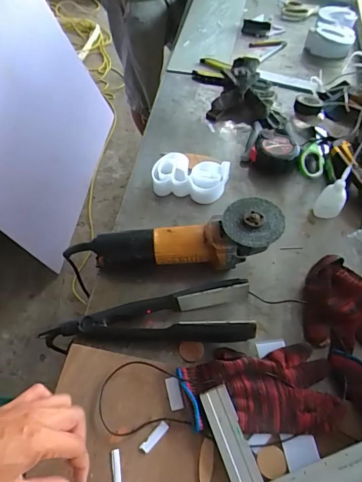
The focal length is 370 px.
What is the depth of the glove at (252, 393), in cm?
47.2
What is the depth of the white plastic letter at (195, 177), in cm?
66.9
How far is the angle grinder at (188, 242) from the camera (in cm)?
57.6
